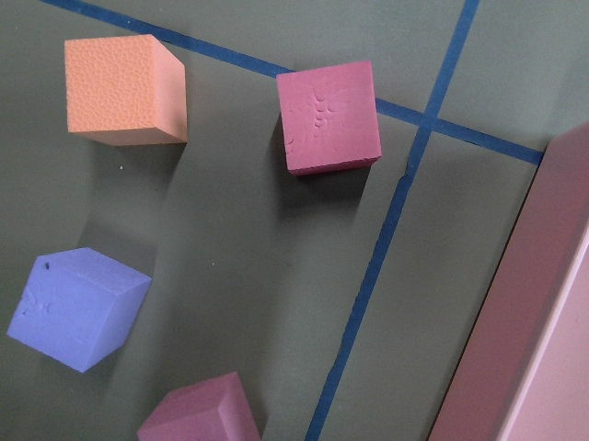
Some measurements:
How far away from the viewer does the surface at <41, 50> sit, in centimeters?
It's roughly 34.0 centimetres from the lens.

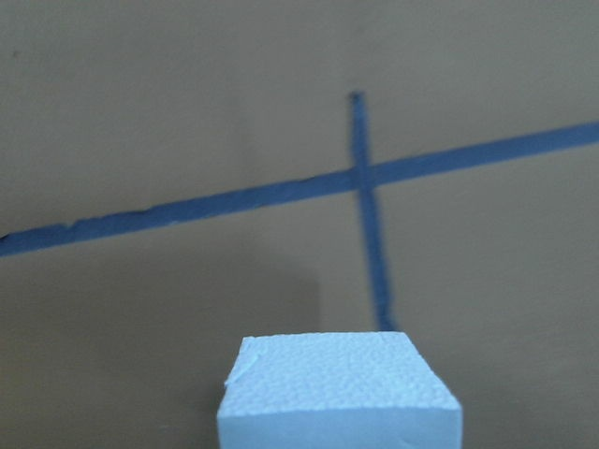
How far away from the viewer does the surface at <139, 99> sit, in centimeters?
It's roughly 19.3 centimetres from the lens.

